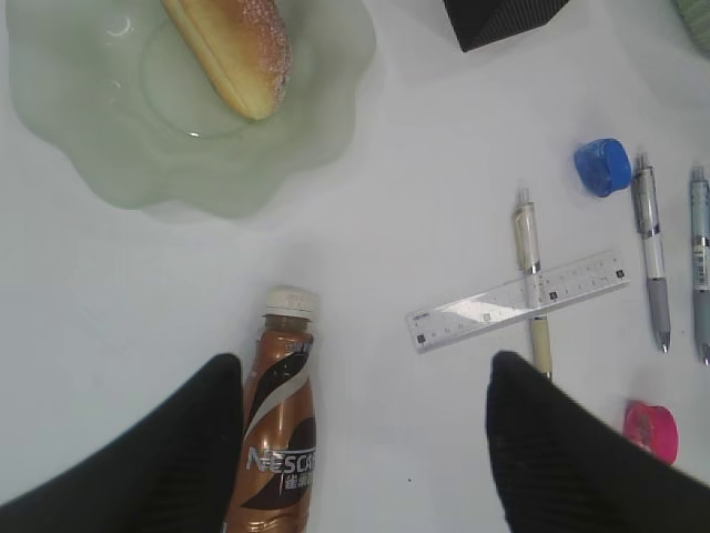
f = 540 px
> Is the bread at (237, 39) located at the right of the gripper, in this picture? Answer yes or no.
no
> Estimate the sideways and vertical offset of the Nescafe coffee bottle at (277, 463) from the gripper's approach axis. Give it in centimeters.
4.9 left / 16.0 down
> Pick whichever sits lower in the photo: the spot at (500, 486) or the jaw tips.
The spot at (500, 486)
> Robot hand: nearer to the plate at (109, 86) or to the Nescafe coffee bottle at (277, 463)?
Nescafe coffee bottle
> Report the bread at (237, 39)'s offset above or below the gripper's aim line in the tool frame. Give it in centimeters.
7.1 up
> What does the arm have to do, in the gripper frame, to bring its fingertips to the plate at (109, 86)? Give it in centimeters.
16.9 left / 4.2 up / 28.0 forward
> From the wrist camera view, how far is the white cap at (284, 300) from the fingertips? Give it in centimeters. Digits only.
23.3
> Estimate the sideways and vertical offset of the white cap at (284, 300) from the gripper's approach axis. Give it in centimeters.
5.0 left / 8.4 down
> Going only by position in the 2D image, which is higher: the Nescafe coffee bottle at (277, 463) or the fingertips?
The fingertips
